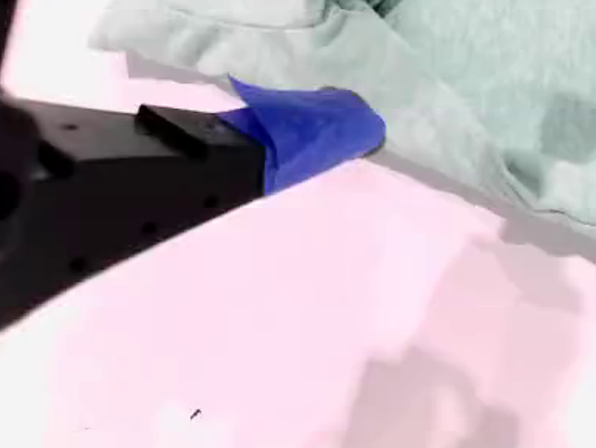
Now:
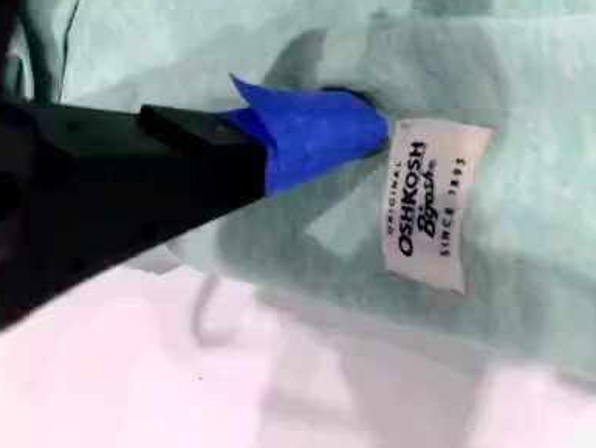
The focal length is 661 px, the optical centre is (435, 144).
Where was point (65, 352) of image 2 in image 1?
[315, 240]
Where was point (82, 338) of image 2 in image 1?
[344, 226]
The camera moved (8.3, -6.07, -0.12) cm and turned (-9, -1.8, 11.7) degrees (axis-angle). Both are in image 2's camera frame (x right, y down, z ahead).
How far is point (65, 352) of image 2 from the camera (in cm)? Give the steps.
Match in image 1: (315, 240)
Lens distortion: too large to triangulate
Estimated depth ≈ 19.9 cm
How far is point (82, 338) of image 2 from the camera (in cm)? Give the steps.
Match in image 1: (344, 226)
Lens distortion: too large to triangulate
Estimated depth ≈ 19.4 cm
